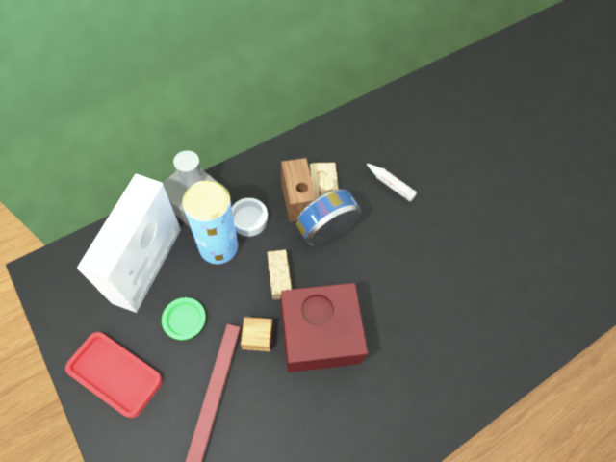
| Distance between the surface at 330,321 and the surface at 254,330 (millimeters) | 96 |
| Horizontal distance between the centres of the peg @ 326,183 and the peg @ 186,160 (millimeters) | 186 |
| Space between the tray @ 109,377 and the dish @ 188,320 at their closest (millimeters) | 43 |
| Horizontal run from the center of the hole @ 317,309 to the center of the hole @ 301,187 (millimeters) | 175 |
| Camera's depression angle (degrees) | 63 |
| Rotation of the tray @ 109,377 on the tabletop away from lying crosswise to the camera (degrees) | 32 |
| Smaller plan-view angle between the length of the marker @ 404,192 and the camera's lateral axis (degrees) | 41 |
